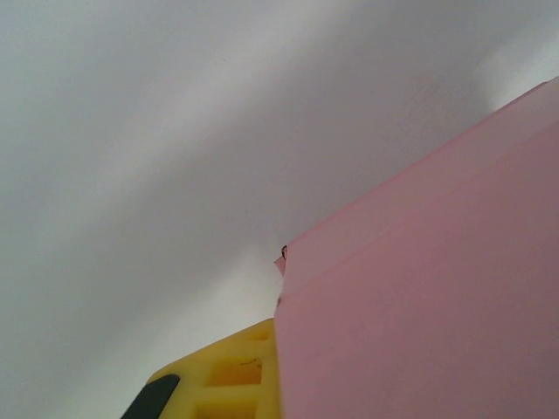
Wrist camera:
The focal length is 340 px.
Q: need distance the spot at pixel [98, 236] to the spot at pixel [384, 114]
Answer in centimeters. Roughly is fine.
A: about 19 centimeters
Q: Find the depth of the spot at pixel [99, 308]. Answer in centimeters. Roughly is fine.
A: about 21 centimeters
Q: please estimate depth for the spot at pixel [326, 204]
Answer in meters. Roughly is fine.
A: about 0.20 meters
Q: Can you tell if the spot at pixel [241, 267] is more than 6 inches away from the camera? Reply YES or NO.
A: YES
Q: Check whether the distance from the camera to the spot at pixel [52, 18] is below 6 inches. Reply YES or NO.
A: NO
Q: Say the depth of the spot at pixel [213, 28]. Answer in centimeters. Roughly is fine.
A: about 22 centimeters
